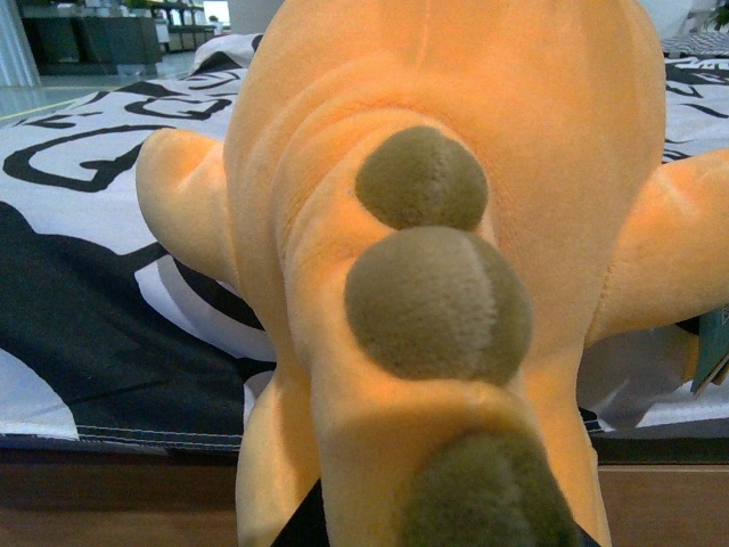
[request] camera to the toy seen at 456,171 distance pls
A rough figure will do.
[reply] 0.06 meters
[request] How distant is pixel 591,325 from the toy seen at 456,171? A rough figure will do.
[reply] 0.07 meters
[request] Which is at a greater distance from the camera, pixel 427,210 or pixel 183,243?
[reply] pixel 183,243
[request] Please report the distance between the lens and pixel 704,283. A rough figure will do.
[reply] 0.11 meters
